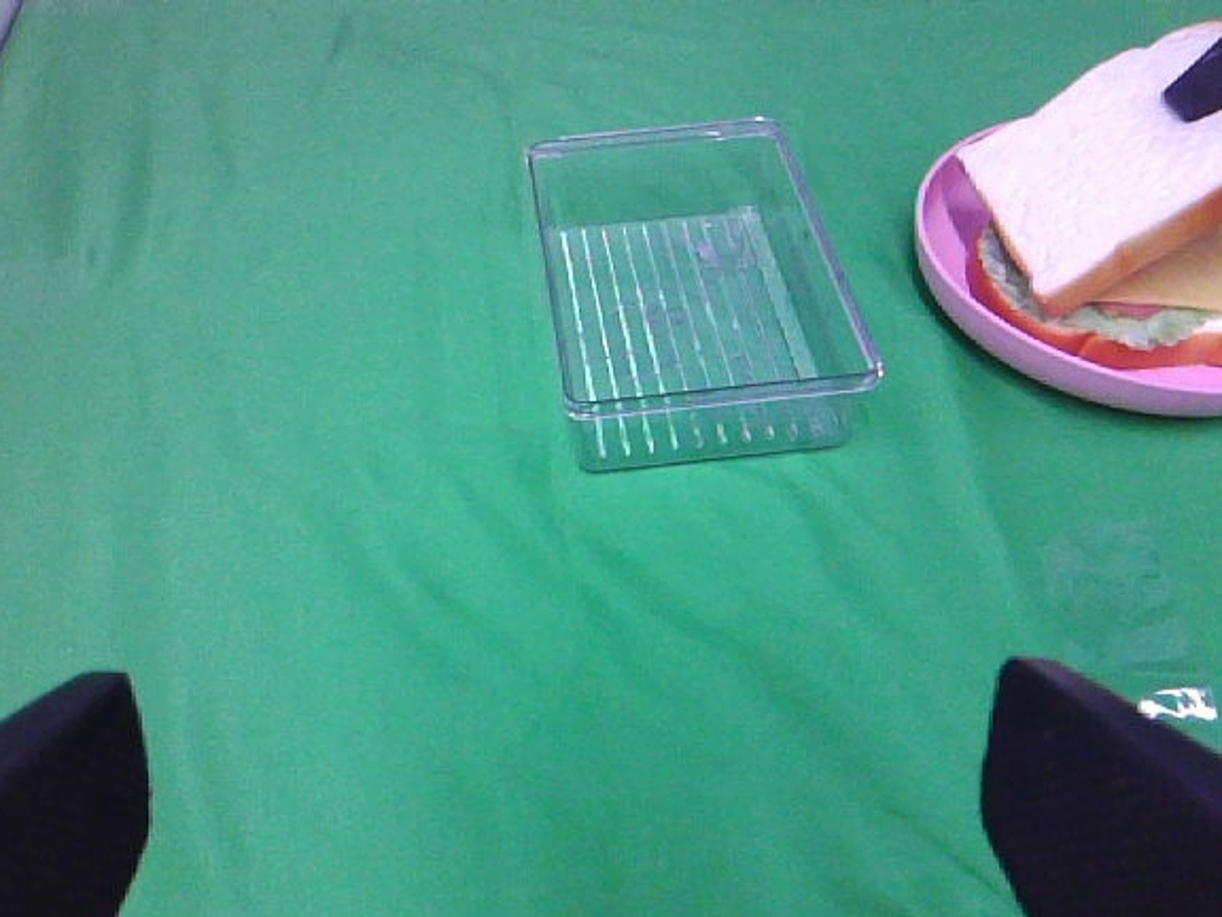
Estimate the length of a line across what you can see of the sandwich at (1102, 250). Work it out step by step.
Real size ≈ 14.1 cm
Opposite edges: (1102, 64), (1102, 364)
Apparent size = 364 − 64 = 300 px
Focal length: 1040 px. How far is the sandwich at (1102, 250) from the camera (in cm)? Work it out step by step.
Depth = focal length × real size ÷ apparent size = 1040 × 14.1 ÷ 300 = 48.9 cm
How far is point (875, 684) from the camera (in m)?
0.394
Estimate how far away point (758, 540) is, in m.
0.437
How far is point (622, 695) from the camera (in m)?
0.393
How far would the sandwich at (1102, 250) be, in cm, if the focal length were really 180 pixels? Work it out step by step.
Depth = focal length × real size ÷ apparent size = 180 × 14.1 ÷ 300 = 8.5 cm
